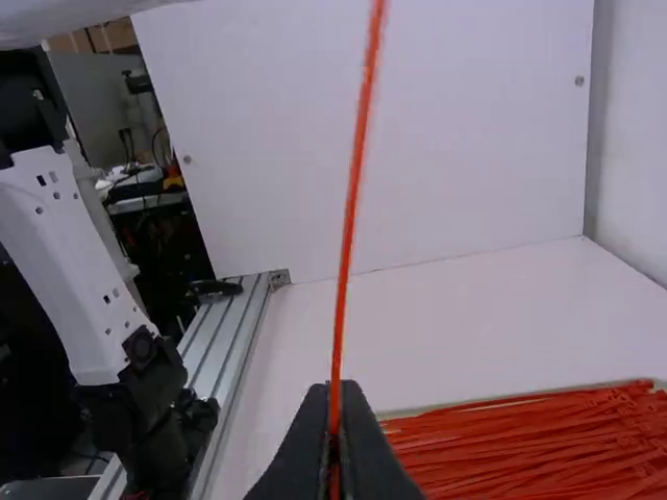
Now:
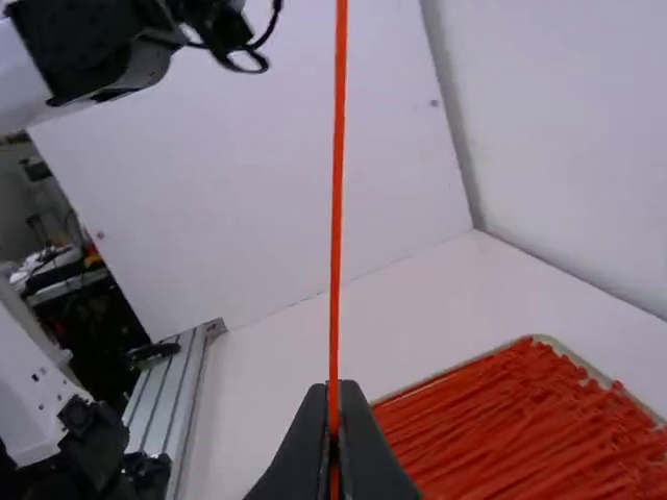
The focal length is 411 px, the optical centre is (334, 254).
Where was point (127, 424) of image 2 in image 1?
[181, 356]
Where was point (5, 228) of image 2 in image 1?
[99, 136]
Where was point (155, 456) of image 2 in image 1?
[205, 399]
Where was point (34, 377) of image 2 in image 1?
[106, 299]
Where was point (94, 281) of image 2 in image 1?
[169, 203]
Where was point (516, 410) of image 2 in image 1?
[626, 467]
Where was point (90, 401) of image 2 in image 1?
[155, 334]
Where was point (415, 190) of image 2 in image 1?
[528, 178]
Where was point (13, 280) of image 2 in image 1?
[97, 187]
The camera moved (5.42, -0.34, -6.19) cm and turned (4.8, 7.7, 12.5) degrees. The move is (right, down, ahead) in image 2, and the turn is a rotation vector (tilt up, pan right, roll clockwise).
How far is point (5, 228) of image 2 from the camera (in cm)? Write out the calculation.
Same point in image 1: (99, 136)
Lens distortion: small
Corrected for the turn = (99, 136) rotated by (-4.8, -7.7, -12.5) degrees = (5, 227)
Disparity in y = 227 - 228 = -1 px, too small to triangulate
Estimated depth ≈ 145.6 cm
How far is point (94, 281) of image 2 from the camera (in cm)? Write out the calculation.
Same point in image 1: (169, 203)
Lens distortion: small
Corrected for the turn = (169, 203) rotated by (-4.8, -7.7, -12.5) degrees = (98, 281)
Disparity in x = 98 - 94 = 4 px, too small to triangulate
Estimated depth ≈ 160.1 cm
